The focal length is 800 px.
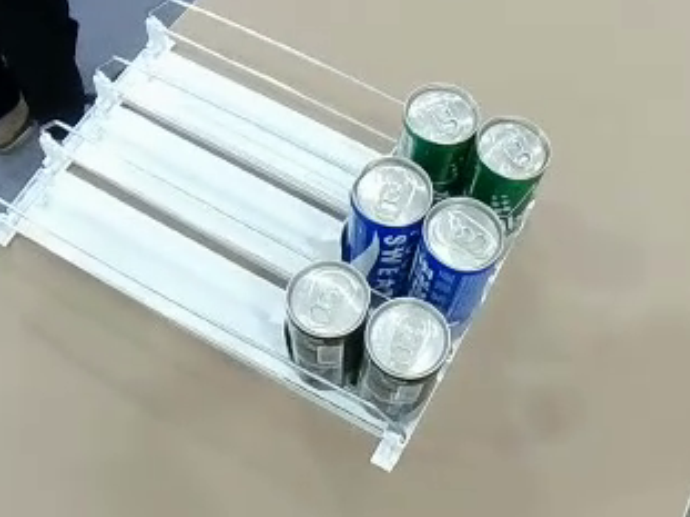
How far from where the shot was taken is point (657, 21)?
77.7 cm

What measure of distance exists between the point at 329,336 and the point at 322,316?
0.52 inches

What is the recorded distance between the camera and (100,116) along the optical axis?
26.72 inches

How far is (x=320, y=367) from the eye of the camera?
525mm

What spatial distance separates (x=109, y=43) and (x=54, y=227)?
141.0 cm

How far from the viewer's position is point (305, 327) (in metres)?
0.478

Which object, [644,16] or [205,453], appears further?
[644,16]

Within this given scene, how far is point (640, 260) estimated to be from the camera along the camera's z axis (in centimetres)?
65.1

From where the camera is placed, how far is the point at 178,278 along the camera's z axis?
0.617m

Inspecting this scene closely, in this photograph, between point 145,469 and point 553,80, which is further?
point 553,80

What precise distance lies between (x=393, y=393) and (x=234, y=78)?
347 millimetres

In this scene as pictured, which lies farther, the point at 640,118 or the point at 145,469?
the point at 640,118

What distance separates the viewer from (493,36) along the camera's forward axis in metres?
0.747

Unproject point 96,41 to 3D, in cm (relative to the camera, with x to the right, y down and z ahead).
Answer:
(-62.5, -54.8, 189.8)

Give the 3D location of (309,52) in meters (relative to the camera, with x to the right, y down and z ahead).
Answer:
(-0.034, -0.191, 0.724)

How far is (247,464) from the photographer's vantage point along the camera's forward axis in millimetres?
561

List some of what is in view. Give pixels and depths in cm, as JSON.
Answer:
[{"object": "counter", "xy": [602, 92], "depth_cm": 72.7}, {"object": "dispenser", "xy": [169, 147], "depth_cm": 66.9}]

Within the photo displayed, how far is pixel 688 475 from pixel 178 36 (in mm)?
586
